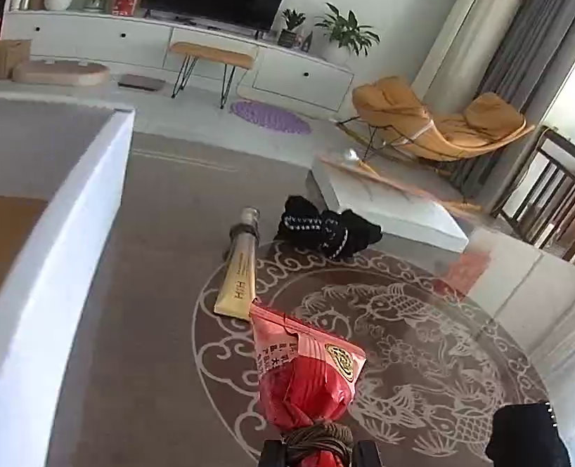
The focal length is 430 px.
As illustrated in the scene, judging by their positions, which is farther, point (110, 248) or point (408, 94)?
point (408, 94)

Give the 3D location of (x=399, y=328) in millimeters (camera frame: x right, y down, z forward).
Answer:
(108, 89, 401)

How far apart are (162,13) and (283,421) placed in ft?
9.799

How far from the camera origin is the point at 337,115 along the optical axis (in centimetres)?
288.9

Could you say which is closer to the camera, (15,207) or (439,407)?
(439,407)

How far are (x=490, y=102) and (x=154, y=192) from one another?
2393 mm

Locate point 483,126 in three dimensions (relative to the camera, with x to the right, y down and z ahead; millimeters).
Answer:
(1060, -653, 2209)

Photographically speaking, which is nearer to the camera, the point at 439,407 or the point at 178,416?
the point at 178,416

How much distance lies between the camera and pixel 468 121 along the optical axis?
2.330 m

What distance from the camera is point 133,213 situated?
1.379ft

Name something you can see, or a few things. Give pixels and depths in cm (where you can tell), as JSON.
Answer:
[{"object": "gold tube", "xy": [237, 278], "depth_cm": 36.4}, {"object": "white box", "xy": [57, 250]}, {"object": "red snack packet", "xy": [309, 411], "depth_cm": 11.8}]

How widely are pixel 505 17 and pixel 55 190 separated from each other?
296.0cm

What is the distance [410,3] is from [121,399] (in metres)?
3.107

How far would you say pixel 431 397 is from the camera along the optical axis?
334mm

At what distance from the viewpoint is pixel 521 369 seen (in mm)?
416

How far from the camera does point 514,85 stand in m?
2.369

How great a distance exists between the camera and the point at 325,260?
45.6 cm

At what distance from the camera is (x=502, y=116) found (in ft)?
7.049
